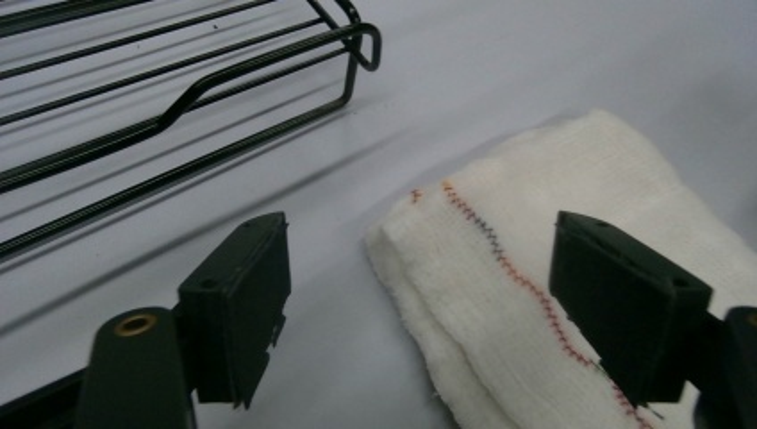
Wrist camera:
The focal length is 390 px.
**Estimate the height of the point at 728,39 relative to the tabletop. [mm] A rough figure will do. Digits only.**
0

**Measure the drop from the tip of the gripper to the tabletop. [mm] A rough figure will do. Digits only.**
32

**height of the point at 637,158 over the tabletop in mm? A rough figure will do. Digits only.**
19

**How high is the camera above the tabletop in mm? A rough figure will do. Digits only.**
134

